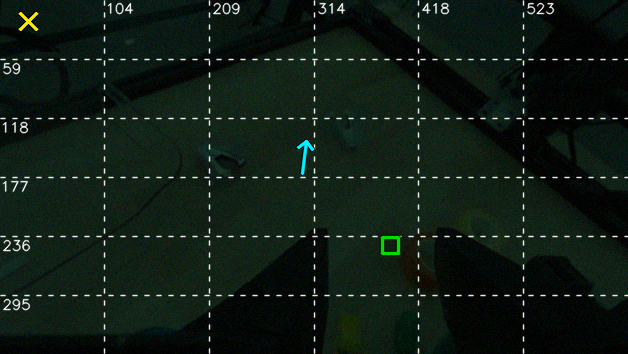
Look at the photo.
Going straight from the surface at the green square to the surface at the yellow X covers 198.3 cm.
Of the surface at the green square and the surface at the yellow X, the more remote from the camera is the surface at the yellow X.
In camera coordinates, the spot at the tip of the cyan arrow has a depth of 55.4 cm.
